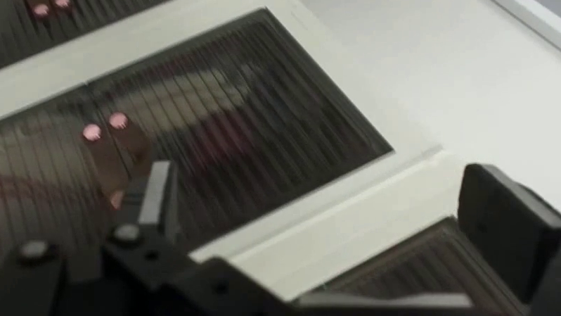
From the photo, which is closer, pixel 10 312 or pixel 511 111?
pixel 10 312

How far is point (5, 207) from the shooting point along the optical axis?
414mm

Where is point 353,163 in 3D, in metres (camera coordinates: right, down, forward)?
(0.055, 0.004, 0.412)

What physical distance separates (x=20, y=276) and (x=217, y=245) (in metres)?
0.283

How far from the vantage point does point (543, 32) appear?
0.984 m

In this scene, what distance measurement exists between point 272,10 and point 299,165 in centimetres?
18.1

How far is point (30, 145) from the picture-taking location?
0.444 meters

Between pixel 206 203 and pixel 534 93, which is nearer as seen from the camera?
pixel 206 203

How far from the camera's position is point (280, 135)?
1.412 ft

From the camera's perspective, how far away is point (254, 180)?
0.408m

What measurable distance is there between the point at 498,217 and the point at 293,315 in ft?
0.274

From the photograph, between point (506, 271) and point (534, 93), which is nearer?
point (506, 271)

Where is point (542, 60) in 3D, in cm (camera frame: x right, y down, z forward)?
(45.7, -17.4, 96.2)

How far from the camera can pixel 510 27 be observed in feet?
3.307

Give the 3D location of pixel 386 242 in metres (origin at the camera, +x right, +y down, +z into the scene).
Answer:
(0.073, 0.058, 0.377)

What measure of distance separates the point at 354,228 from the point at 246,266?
8.3cm

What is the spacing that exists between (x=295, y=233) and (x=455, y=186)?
12.2 cm

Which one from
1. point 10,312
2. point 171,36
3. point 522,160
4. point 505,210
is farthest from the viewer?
point 522,160

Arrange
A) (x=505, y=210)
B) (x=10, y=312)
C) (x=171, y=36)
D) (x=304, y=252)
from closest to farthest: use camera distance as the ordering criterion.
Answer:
(x=10, y=312) → (x=505, y=210) → (x=304, y=252) → (x=171, y=36)

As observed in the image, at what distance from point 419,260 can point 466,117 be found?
0.592 metres

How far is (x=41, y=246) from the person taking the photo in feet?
0.337

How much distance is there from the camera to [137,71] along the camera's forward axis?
0.480 meters

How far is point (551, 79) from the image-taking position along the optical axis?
0.936 m
